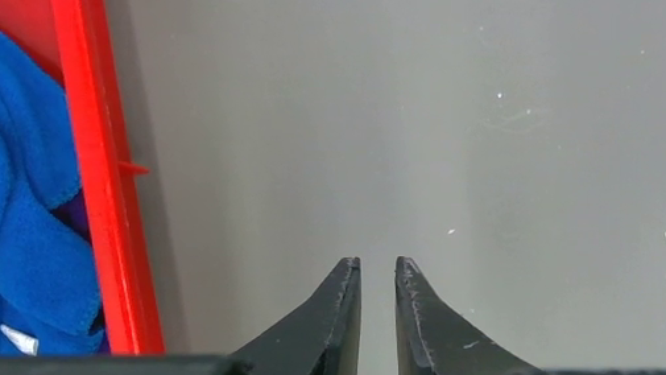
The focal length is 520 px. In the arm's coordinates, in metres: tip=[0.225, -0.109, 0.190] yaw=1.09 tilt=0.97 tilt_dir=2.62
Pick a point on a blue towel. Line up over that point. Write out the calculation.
Blue towel: pixel (19, 270)
Where the gripper would land: (364, 261)
Gap right in the image ≈ -0.175 m
Gap up in the image ≈ -0.004 m
Image right, in the arm's axes = (cos(yaw), sin(yaw)) = (cos(1.09), sin(1.09)) = (0.462, 0.887)
Image up, in the arm's axes = (-sin(yaw), cos(yaw)) = (-0.887, 0.462)
Move = gap right × image right + gap up × image up = -0.175 × (0.462, 0.887) + (-0.004) × (-0.887, 0.462) = (-0.077, -0.157) m
Target = tip + move = (0.225, -0.109) + (-0.077, -0.157) = (0.148, -0.266) m
Distance to move = √((-0.077)² + (-0.157)²) = 0.175 m
Already lined up (within 0.02 m)? 0.175 ≥ 0.02, so no
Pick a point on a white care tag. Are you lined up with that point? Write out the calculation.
White care tag: pixel (25, 342)
Where the gripper would land: (364, 261)
Gap right in the image ≈ -0.184 m
Gap up in the image ≈ -0.044 m
Image right, in the arm's axes = (cos(yaw), sin(yaw)) = (cos(1.09), sin(1.09)) = (0.462, 0.887)
Image up, in the arm's axes = (-sin(yaw), cos(yaw)) = (-0.887, 0.462)
Move = gap right × image right + gap up × image up = -0.184 × (0.462, 0.887) + (-0.044) × (-0.887, 0.462) = (-0.046, -0.184) m
Target = tip + move = (0.225, -0.109) + (-0.046, -0.184) = (0.179, -0.293) m
Distance to move = √((-0.046)² + (-0.184)²) = 0.190 m
Lined up (within 0.02 m)? 0.190 ≥ 0.02, so no
